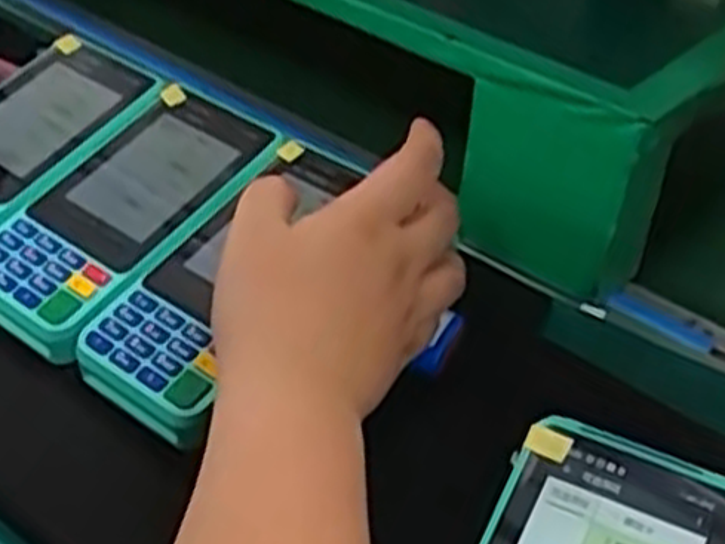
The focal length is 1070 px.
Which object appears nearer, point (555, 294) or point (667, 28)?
point (555, 294)

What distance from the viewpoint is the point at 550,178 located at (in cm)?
51.1

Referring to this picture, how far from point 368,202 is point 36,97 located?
8.34 inches

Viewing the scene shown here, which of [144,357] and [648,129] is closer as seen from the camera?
[144,357]

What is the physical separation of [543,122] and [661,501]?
0.706 ft

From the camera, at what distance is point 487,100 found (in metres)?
0.516

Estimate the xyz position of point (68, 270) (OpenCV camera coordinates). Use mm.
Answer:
(-125, -1, 458)

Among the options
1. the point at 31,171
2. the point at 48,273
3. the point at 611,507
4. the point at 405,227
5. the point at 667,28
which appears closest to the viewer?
the point at 611,507

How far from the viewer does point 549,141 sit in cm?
50.2

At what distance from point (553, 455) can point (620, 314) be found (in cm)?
19.2

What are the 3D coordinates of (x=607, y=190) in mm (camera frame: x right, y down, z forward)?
(113, -38, 490)

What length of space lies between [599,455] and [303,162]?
21.1 centimetres

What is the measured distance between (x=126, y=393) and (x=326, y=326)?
98 mm

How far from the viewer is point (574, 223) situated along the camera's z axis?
0.515 m

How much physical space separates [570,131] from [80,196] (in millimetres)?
224

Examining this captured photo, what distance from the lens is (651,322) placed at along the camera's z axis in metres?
0.525

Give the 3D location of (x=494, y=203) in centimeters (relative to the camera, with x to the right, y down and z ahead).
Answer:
(6.7, -3.5, 54.4)

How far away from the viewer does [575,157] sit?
49.5 cm

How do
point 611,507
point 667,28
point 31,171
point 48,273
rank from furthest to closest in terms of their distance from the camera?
point 667,28
point 31,171
point 48,273
point 611,507

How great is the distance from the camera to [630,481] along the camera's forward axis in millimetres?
342

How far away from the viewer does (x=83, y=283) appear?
1.481 ft

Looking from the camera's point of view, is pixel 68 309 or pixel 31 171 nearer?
pixel 68 309

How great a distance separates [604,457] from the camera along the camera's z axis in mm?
349
